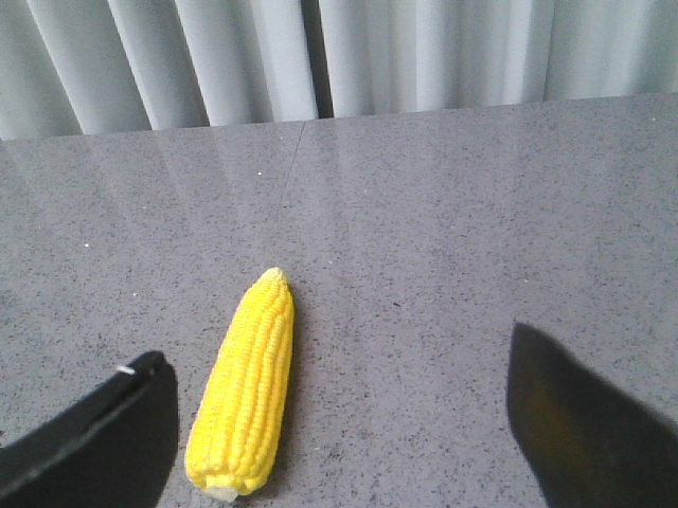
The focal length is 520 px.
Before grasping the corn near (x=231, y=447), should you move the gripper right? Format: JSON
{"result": false}
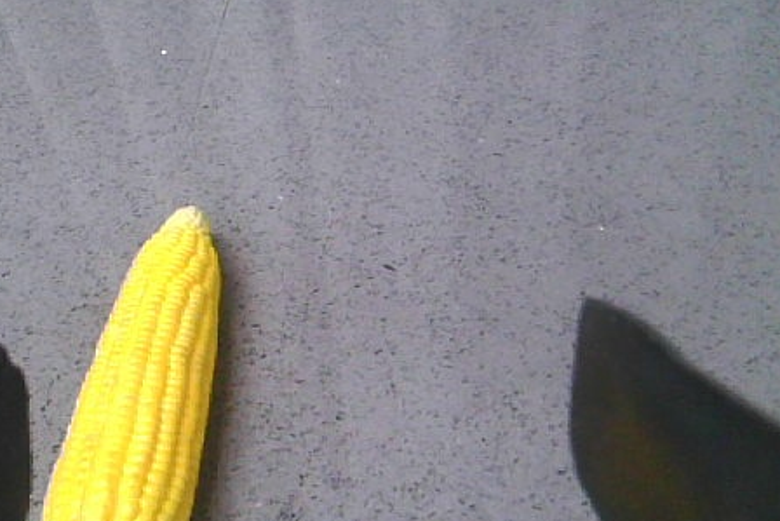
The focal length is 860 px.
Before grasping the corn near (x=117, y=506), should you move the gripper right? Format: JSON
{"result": false}
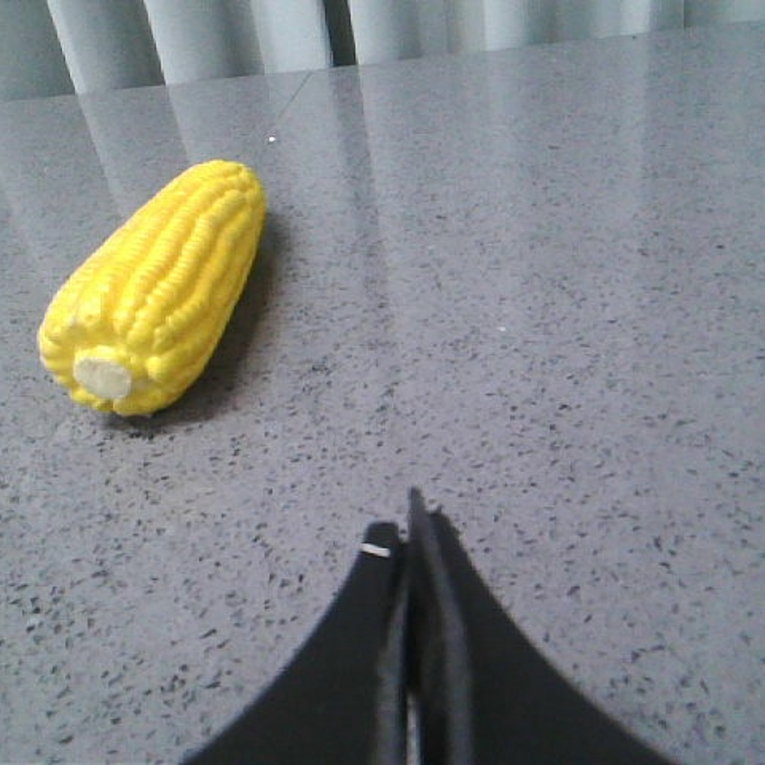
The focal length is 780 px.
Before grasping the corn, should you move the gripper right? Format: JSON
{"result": false}
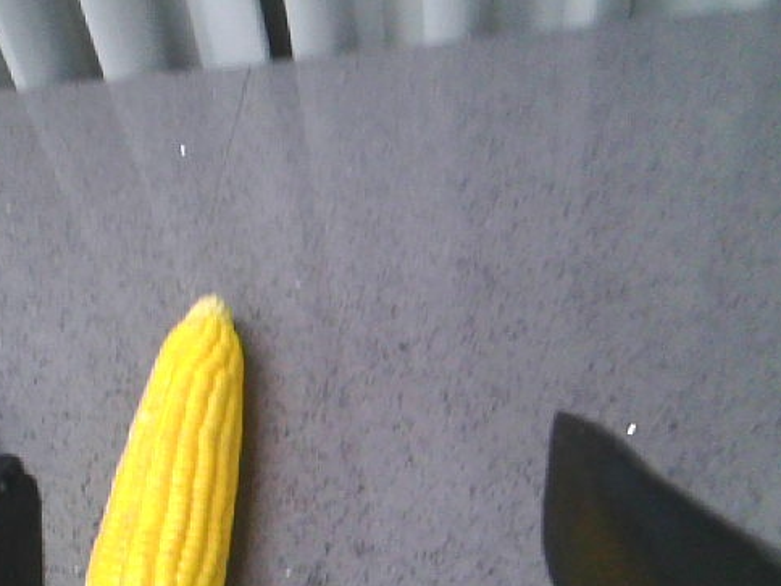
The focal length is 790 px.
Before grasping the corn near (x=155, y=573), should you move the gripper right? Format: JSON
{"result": false}
